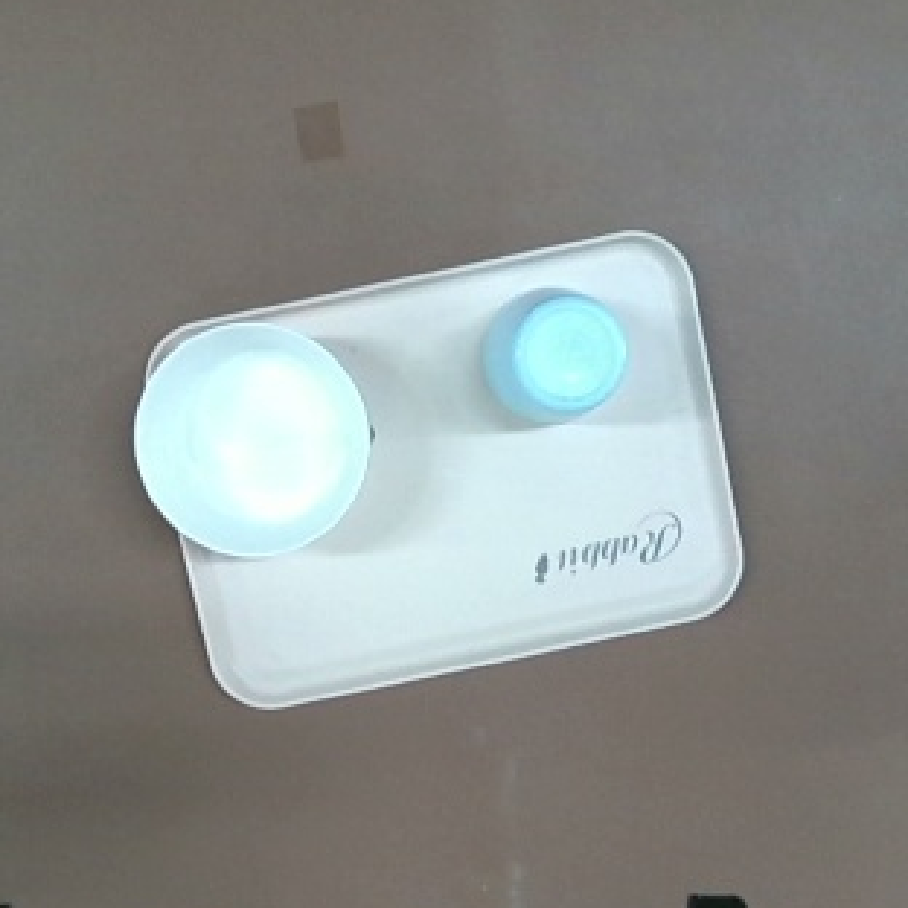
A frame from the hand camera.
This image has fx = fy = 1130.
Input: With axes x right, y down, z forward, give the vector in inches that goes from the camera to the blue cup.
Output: [2.4, -2.5, 21.1]
